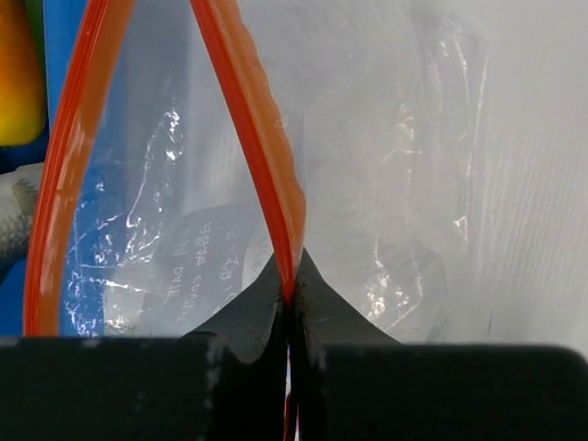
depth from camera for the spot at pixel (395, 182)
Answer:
32.5 cm
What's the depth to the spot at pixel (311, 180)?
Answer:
32.4 cm
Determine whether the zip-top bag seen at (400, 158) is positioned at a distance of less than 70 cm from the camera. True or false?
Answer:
true
